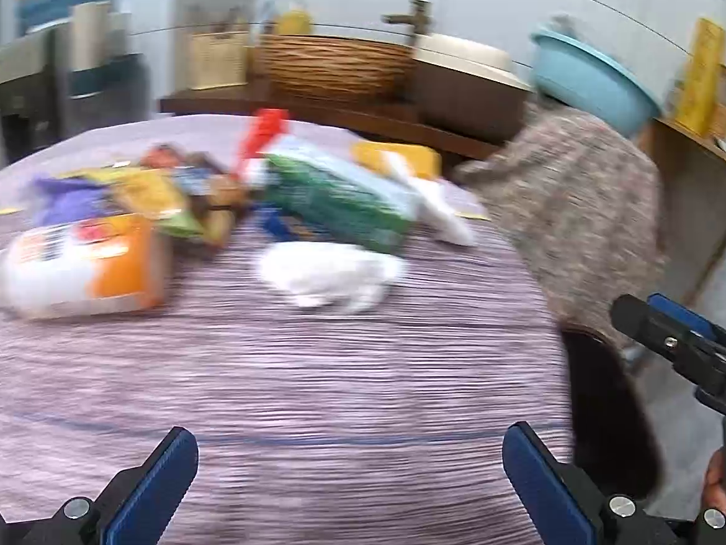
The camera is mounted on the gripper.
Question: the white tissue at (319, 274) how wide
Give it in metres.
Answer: 0.04 m

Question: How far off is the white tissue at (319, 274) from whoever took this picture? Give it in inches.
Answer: 9 in

